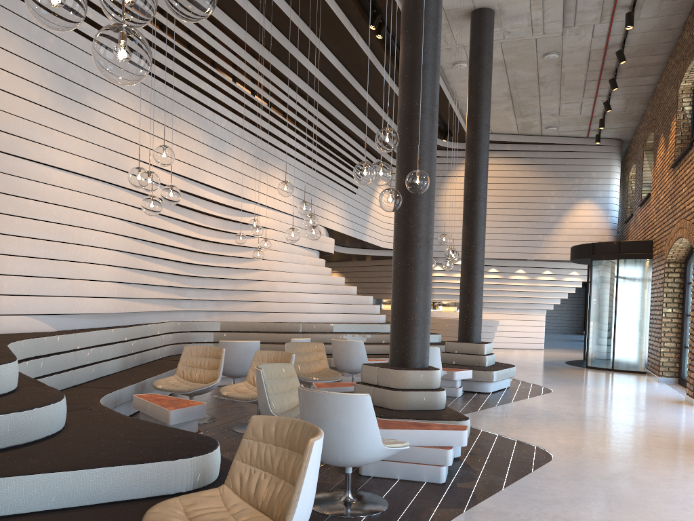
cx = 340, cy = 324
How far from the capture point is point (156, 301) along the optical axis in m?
8.33

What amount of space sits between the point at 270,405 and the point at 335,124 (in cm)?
1005

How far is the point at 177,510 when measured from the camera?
254cm

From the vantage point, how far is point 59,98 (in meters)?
5.87

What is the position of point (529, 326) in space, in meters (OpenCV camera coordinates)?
(5.97, 0.04, 18.81)

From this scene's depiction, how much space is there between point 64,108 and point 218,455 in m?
4.57

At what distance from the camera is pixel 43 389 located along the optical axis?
344 centimetres

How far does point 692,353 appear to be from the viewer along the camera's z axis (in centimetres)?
877

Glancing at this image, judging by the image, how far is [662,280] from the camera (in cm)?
1110

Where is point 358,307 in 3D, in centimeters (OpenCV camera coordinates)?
(36, -34, 1154)

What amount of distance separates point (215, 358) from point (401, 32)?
377 centimetres

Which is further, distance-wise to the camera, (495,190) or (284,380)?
(495,190)

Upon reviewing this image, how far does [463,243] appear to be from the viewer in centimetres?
968

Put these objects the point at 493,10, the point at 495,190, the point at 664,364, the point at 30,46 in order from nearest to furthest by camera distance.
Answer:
the point at 30,46 < the point at 493,10 < the point at 664,364 < the point at 495,190

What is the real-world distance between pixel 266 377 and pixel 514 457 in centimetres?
226

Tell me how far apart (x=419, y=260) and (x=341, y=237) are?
9.51 meters

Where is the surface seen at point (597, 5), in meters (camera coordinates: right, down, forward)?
(4.10, -5.09, 9.51)

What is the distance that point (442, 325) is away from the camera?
1806cm

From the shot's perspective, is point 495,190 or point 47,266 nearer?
point 47,266

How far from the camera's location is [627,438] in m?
6.07

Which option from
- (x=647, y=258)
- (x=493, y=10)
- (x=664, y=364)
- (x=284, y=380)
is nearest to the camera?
(x=284, y=380)

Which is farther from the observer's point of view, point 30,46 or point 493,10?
point 493,10

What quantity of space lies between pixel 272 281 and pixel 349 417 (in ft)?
23.2
